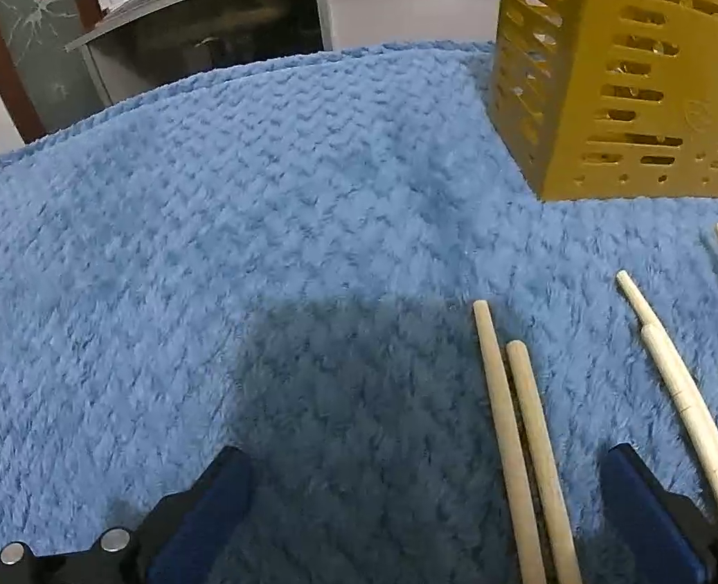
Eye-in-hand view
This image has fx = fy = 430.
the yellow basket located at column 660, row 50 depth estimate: 4 inches
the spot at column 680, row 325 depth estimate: 5 inches
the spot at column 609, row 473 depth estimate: 3 inches
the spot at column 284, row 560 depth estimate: 4 inches
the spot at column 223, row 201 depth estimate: 7 inches
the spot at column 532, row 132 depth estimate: 6 inches
